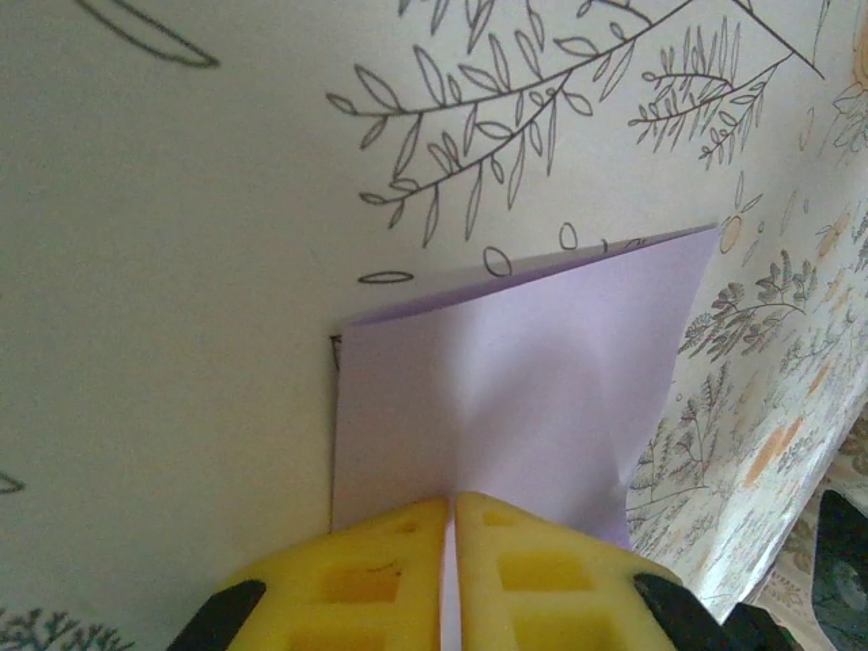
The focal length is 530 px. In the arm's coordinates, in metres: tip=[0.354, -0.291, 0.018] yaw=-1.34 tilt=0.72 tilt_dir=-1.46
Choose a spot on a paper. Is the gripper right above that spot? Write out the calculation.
Paper: at (530, 393)
Where the gripper would land: (444, 515)
Error right in the picture ~ 0.019 m
Error up in the picture ~ 0.017 m
Picture right, in the arm's axes = (cos(yaw), sin(yaw)) = (cos(-1.34), sin(-1.34)) = (0.229, -0.973)
Picture up, in the arm's axes = (-sin(yaw), cos(yaw)) = (0.973, 0.229)
Move = error right * picture right + error up * picture up = 0.019 * (0.229, -0.973) + 0.017 * (0.973, 0.229) = (0.021, -0.015) m
New position = tip + move = (0.354, -0.291) + (0.021, -0.015) = (0.375, -0.306) m
Length of the move = sqrt(0.021**2 + (-0.015)**2) = 0.026 m
Lined up (within 0.02 m)? 0.026 >= 0.02, so no
